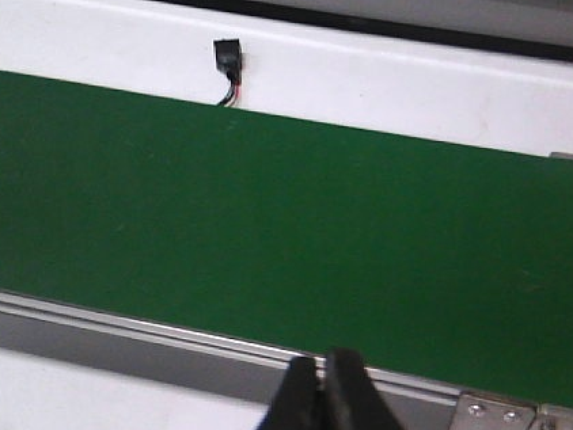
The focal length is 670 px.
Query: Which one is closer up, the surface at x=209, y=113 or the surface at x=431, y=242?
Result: The surface at x=431, y=242, it seems.
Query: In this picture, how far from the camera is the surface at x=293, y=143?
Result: It's about 38.6 centimeters away.
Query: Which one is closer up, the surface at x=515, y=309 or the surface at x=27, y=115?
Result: The surface at x=515, y=309, it seems.
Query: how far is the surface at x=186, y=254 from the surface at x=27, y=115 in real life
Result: I'd say 14.7 centimeters.
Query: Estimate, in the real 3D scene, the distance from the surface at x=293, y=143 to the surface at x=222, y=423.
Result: Roughly 16.0 centimeters.
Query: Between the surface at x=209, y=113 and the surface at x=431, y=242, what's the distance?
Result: ~15.5 centimeters
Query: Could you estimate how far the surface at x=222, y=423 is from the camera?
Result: Depth: 36.0 centimeters.
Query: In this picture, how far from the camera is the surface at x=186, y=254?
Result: Looks like 34.4 centimeters.
